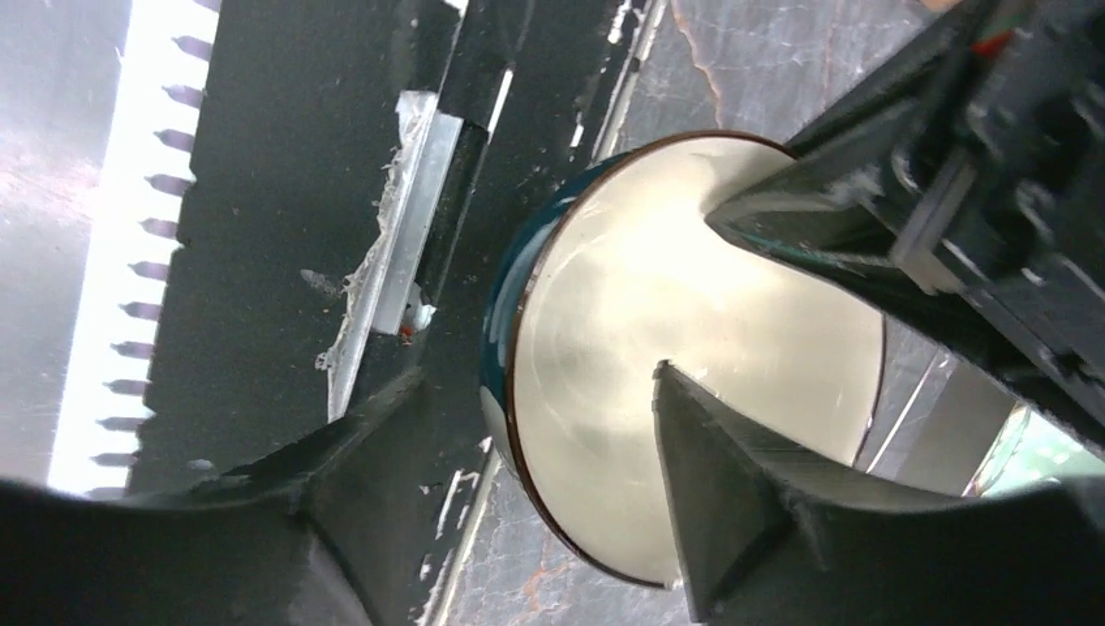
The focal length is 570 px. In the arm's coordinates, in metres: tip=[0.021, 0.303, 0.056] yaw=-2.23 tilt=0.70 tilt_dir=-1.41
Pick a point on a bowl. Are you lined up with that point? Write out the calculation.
Bowl: at (627, 292)
Going straight down, the gripper lands at: (470, 313)
Error right in the image ~ 0.040 m
Error up in the image ~ 0.011 m
Image right, in the arm's axes = (cos(yaw), sin(yaw)) = (cos(-2.23), sin(-2.23)) = (-0.612, -0.790)
Image up, in the arm's axes = (-sin(yaw), cos(yaw)) = (0.790, -0.612)
Move = error right * image right + error up * image up = 0.040 * (-0.612, -0.790) + 0.011 * (0.790, -0.612) = (-0.016, -0.038) m
Goal = tip + move = (0.021, 0.303) + (-0.016, -0.038) = (0.005, 0.265) m
Distance to move = sqrt((-0.016)**2 + (-0.038)**2) = 0.041 m
Lined up (within 0.02 m)? 0.041 >= 0.02, so no
